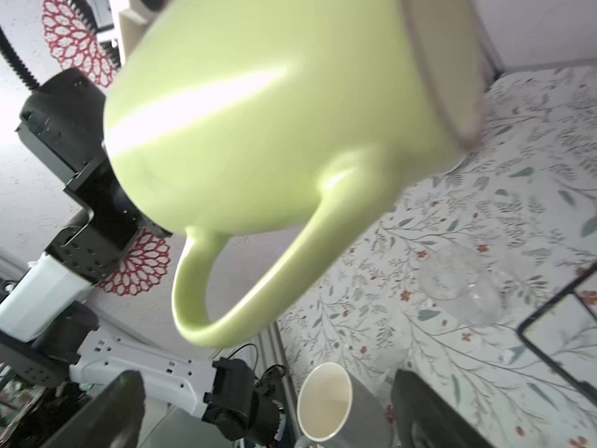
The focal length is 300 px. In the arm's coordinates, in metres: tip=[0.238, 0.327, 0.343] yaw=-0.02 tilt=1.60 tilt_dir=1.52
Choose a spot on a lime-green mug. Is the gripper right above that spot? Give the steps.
Lime-green mug: at (297, 90)
Where the gripper would land: below the picture
Offset right in the picture ≈ 0.063 m
Offset up in the picture ≈ 0.000 m
Picture right, in the arm's axes = (cos(yaw), sin(yaw)) = (cos(-0.02), sin(-0.02)) = (1.000, -0.020)
Picture up, in the arm's axes = (-sin(yaw), cos(yaw)) = (0.020, 1.000)
Move = offset right * picture right + offset up * picture up = 0.063 * (1.000, -0.020) + 0.000 * (0.020, 1.000) = (0.063, -0.001) m
New position = tip + move = (0.238, 0.327) + (0.063, -0.001) = (0.301, 0.326) m
Length of the move = sqrt(0.063^2 + (-0.001)^2) = 0.063 m
Lined up (within 0.02 m)? 0.063 >= 0.02, so no
